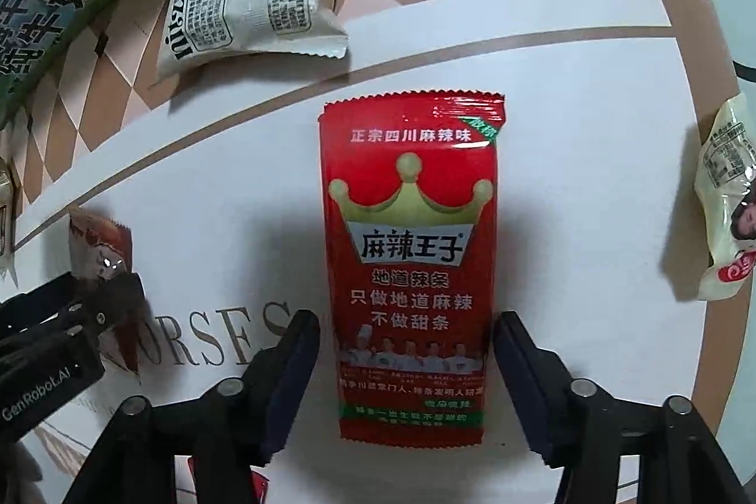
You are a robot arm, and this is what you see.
What would you say the width of the red spicy-strip packet at pixel (409, 165) is?
(a) 3.3 centimeters
(b) 2.0 centimeters
(c) 5.4 centimeters
=> c
Distance of the red spicy-strip packet at pixel (409, 165) from the lens?
(a) 10.5 centimeters
(b) 25.8 centimeters
(c) 16.5 centimeters
(d) 40.4 centimeters
=> a
